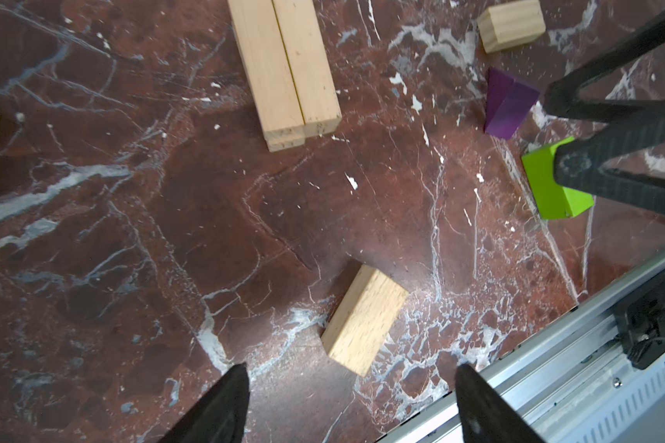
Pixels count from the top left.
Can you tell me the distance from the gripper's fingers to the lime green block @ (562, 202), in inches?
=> 9 in.
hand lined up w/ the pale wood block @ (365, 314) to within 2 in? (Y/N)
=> Y.
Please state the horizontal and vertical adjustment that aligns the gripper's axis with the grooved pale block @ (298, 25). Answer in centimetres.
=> Left: 3 cm; up: 12 cm.
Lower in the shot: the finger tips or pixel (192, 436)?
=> Pixel (192, 436).
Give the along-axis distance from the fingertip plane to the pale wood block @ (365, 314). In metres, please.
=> 0.07 m.
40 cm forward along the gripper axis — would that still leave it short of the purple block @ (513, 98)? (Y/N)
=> N.
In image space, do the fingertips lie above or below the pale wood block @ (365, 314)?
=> Below.
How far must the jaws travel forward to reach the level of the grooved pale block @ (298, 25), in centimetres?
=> 14 cm.
